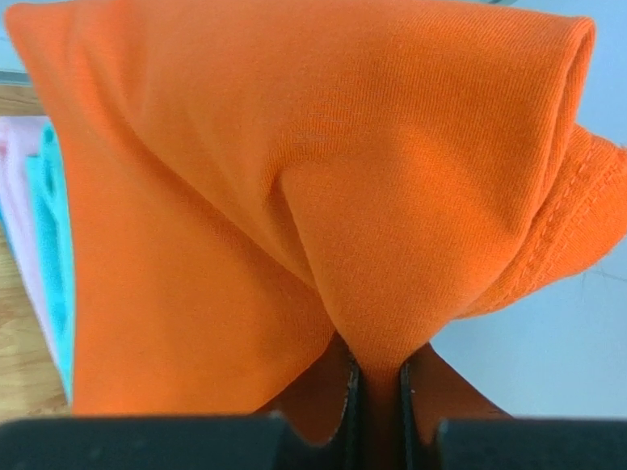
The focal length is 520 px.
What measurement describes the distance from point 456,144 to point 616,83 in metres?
0.26

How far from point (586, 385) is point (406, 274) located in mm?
285

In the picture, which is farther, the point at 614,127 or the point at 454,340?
the point at 454,340

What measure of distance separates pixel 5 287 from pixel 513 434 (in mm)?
356

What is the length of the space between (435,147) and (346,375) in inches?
1.78

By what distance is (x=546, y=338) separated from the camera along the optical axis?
33.9cm

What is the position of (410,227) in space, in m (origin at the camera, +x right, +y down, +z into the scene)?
(0.019, -0.001, 0.097)

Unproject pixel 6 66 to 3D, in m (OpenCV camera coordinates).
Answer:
(-0.186, -0.103, 0.351)

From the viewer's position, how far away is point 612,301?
0.30m

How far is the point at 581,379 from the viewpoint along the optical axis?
31.8 centimetres

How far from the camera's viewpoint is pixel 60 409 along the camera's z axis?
1.089 ft

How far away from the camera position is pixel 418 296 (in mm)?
98

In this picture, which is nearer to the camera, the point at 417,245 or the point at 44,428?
the point at 44,428

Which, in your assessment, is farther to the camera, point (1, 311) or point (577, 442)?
point (1, 311)

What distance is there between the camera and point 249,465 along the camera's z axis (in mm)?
32

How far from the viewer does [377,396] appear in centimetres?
9.9

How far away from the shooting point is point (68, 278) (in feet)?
0.92
